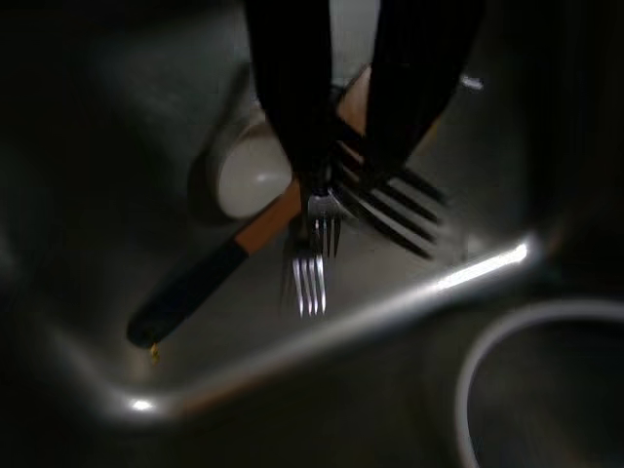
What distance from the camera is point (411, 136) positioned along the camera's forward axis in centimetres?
8.0

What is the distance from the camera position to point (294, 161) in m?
0.088
